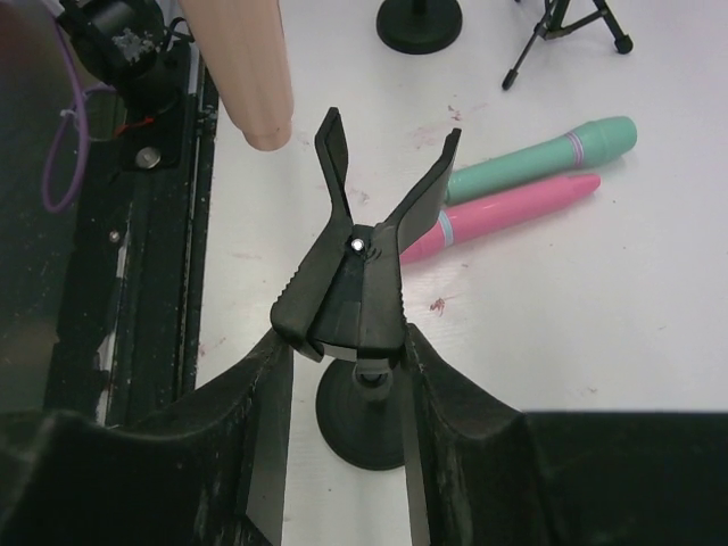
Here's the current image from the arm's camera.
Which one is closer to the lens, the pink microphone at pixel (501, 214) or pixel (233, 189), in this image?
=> pink microphone at pixel (501, 214)
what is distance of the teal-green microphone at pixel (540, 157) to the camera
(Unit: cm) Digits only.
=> 44.6
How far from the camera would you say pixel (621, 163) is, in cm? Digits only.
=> 47.6
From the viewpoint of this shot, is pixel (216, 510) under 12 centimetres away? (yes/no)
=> yes
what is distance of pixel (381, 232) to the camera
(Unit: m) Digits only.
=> 0.156
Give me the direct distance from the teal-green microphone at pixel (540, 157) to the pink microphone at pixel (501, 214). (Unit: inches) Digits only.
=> 3.0
